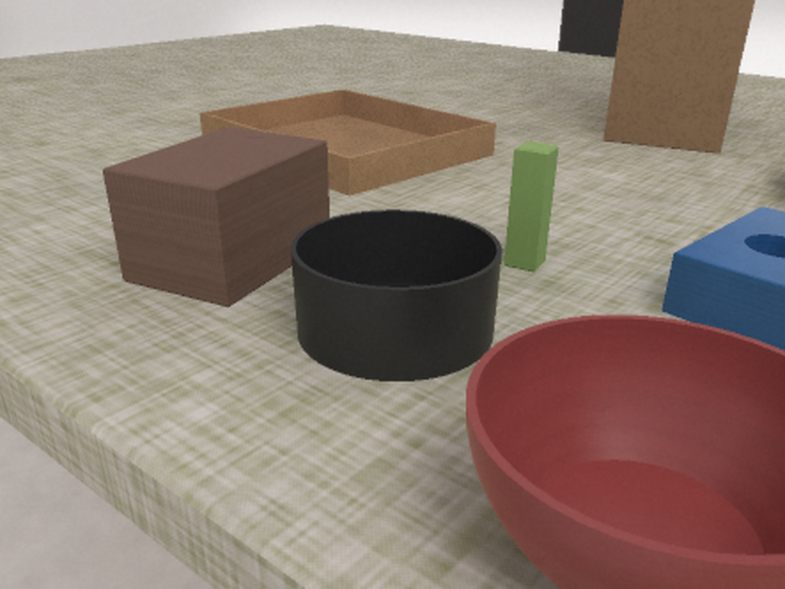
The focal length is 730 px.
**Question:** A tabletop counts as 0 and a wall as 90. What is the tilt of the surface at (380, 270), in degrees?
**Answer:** About 89°

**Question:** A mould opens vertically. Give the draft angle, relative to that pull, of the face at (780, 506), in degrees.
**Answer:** About 35°

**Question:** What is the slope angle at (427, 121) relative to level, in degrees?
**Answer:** About 90°

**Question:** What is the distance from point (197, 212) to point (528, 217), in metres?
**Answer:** About 0.13 metres

